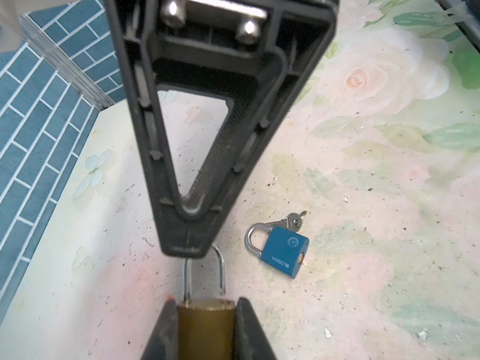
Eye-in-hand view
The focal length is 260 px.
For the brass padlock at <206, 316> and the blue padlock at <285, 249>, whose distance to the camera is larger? The blue padlock is further.
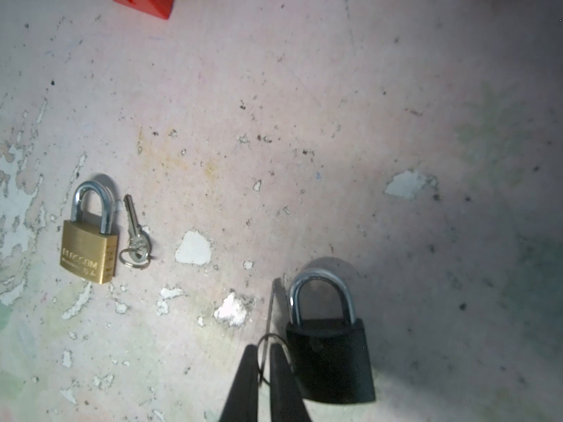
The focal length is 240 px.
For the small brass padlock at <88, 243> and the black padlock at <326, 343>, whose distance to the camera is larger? The small brass padlock is further.
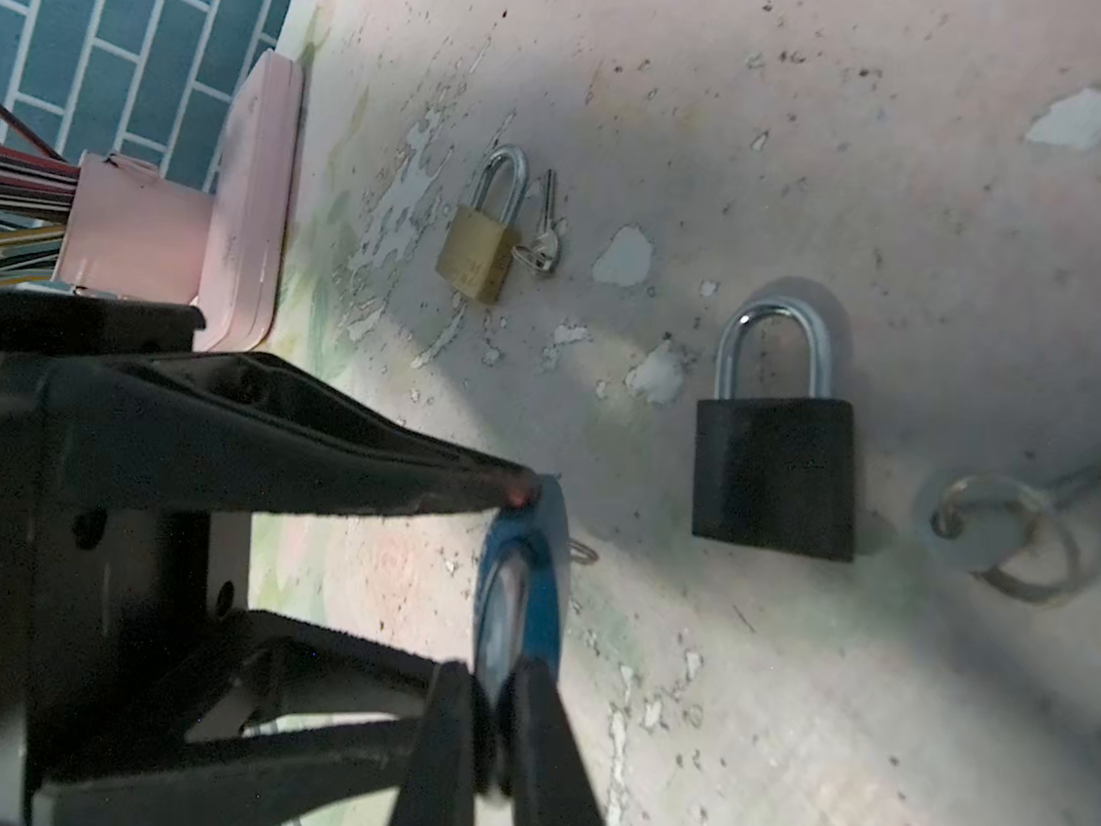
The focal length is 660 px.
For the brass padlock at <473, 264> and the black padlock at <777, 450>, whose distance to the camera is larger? The brass padlock is further.
